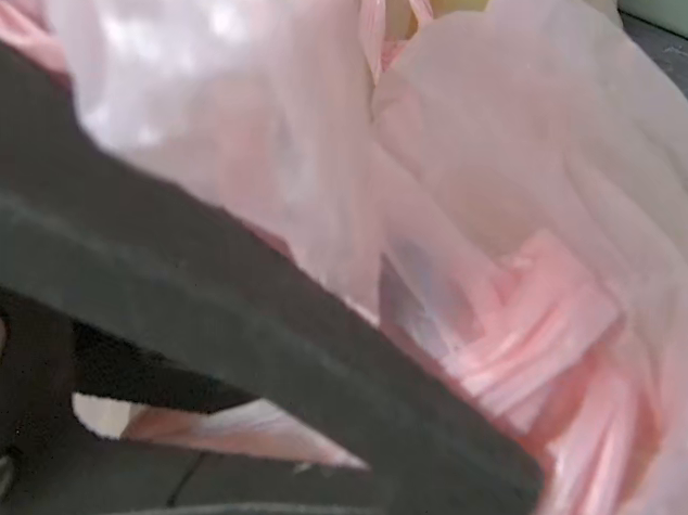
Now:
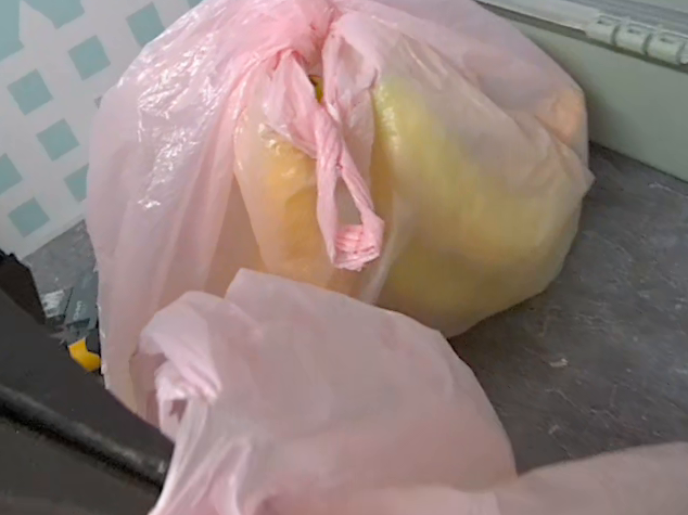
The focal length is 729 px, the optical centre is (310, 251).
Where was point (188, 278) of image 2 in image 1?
hidden
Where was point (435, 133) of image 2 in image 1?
out of view
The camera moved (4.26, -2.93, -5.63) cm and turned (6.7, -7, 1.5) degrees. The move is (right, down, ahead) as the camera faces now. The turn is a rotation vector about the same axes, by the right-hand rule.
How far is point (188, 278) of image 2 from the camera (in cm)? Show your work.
In image 1: hidden, so can't triangulate
Depth ≈ 38.3 cm
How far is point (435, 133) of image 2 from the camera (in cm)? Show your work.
In image 1: out of view, so can't triangulate
Depth ≈ 33.5 cm
